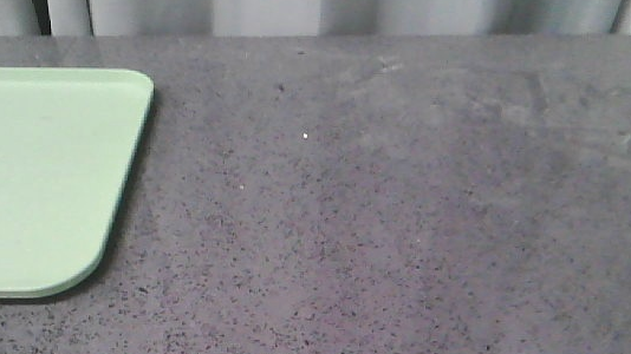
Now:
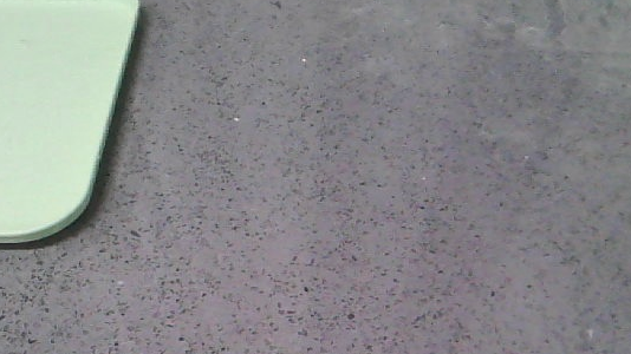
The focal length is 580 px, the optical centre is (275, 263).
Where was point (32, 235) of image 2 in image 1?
[45, 291]
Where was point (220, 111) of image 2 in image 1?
[226, 180]
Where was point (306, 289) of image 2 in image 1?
[307, 342]
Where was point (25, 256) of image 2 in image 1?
[37, 311]
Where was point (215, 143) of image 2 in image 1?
[221, 208]
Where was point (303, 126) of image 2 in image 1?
[303, 193]
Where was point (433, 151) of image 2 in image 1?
[426, 216]
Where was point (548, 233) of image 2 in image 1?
[539, 291]
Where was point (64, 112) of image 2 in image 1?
[80, 180]
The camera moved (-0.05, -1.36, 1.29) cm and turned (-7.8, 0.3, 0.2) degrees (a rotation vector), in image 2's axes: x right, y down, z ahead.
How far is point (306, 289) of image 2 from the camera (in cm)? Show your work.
Same point in image 1: (307, 342)
Lens distortion: small
With the camera's turn undone = (307, 342) rotated by (7.8, -0.3, -0.2) degrees = (304, 262)
Disparity in y = 262 - 289 = -27 px
Pixels from centre = 262 - 263 = -1 px
Depth = (focal length * move down - pixels from centre * move ahead) / disparity = (580 * (-1.36) - (-1) * 1.29) / (-27) = (-788.8 - (-1.29)) / (-27) = -787.51 / (-27) = 29.2 cm
